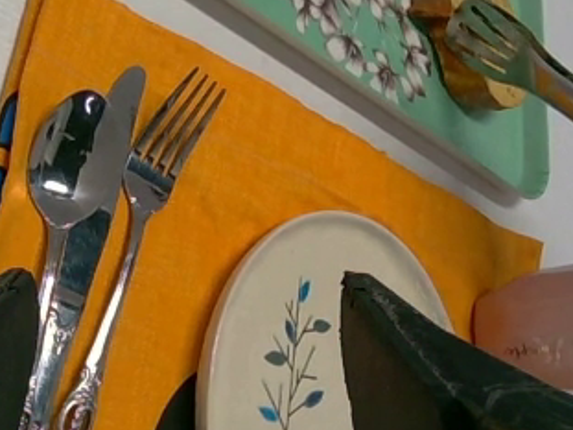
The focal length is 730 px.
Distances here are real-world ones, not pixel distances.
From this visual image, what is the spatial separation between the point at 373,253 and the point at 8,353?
1.007ft

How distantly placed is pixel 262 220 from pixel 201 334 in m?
0.07

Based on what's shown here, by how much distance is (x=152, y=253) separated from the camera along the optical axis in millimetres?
310

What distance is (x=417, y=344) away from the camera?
0.341 ft

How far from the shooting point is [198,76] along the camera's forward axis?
343 mm

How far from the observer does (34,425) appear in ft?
0.83

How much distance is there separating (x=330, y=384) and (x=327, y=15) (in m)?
0.22

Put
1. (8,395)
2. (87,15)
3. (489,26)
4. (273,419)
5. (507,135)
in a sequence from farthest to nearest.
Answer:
1. (507,135)
2. (489,26)
3. (273,419)
4. (87,15)
5. (8,395)

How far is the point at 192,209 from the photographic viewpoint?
1.084 ft

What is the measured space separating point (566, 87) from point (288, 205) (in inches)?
7.70

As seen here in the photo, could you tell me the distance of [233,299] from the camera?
329 mm

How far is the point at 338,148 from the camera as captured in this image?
412mm

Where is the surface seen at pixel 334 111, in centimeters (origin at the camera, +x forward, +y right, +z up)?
(43.3, 2.7, 6.1)

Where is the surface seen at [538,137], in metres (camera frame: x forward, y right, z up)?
(0.607, 0.203, 0.063)

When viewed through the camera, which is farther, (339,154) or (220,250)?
(339,154)

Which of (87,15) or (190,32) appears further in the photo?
(190,32)

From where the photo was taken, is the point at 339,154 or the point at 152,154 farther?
the point at 339,154

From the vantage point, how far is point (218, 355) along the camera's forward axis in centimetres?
31.6

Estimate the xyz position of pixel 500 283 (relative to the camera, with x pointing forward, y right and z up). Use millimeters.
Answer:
(529, 150, -48)

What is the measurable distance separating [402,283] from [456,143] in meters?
0.14

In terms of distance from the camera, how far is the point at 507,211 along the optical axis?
22.42 inches

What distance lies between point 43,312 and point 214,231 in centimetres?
9.7

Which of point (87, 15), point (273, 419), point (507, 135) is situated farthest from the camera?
point (507, 135)
